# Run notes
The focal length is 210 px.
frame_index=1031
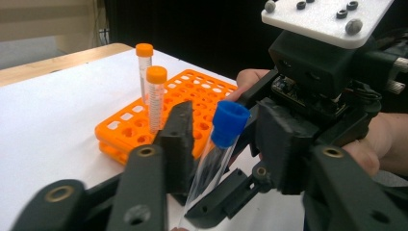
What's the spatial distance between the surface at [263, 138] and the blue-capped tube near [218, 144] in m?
0.021 m
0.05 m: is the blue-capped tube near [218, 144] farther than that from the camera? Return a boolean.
true
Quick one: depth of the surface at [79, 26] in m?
1.578 m
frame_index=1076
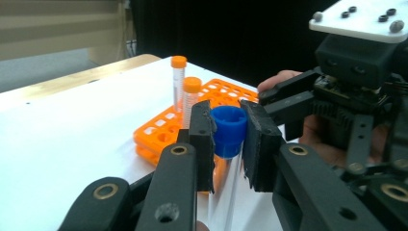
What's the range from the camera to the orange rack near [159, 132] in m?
0.277 m
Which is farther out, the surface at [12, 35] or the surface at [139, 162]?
the surface at [12, 35]
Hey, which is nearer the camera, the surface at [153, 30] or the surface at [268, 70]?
the surface at [268, 70]
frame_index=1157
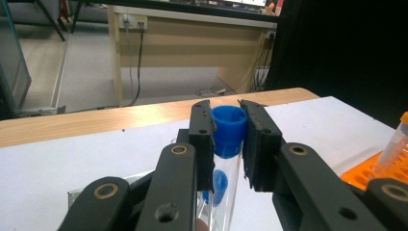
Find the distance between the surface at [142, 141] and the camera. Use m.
0.335 m
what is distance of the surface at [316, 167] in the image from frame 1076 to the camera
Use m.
0.064 m
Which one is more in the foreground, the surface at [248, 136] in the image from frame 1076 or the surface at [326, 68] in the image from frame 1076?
the surface at [248, 136] in the image from frame 1076
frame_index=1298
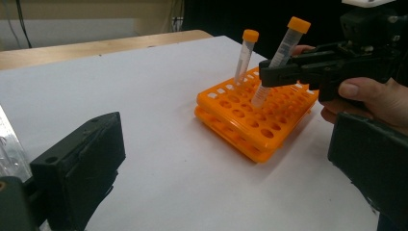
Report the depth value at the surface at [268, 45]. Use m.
1.182 m
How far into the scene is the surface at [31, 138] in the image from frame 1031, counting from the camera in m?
0.274 m
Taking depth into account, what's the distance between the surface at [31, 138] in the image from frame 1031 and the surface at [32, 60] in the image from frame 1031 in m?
1.921 m
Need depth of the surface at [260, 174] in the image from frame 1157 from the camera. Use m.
0.085 m
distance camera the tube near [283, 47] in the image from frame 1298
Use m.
0.229 m
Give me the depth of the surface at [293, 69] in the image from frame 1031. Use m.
0.135 m
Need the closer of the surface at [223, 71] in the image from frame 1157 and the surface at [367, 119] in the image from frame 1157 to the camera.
the surface at [367, 119] in the image from frame 1157
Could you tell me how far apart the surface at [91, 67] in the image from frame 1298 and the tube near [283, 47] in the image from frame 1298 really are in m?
0.316 m
